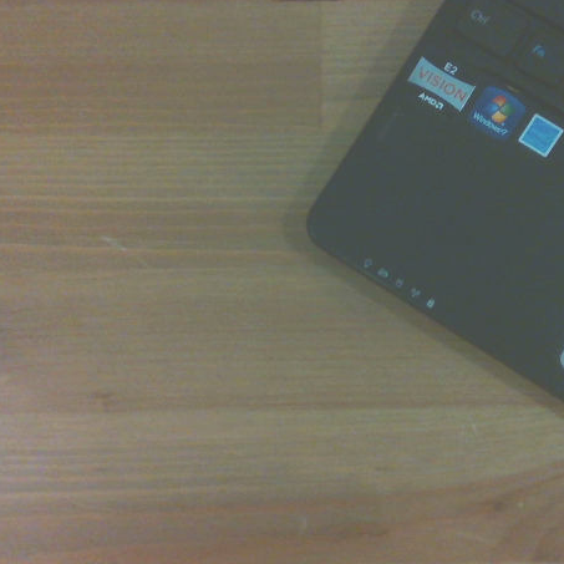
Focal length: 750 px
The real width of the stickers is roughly 0.6 in.
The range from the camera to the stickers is 9.3 in.
